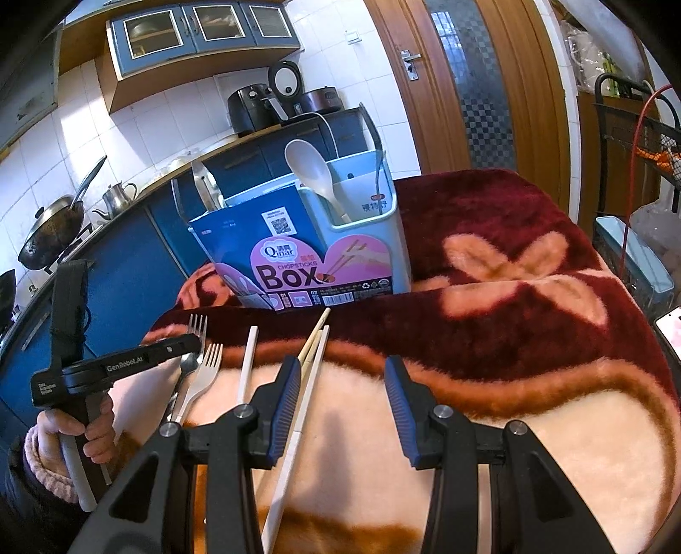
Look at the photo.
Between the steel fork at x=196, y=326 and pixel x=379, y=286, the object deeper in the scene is the steel fork at x=196, y=326.
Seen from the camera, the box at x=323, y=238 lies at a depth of 189 mm.
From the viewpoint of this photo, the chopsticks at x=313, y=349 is 189 mm away.
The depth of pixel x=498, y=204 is 274 mm.
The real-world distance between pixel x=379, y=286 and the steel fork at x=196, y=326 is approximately 213 mm.
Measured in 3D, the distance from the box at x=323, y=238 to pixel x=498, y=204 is 241 mm.
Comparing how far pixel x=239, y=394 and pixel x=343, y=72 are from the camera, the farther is pixel x=343, y=72.
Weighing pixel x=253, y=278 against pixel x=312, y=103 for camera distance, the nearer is pixel x=253, y=278.
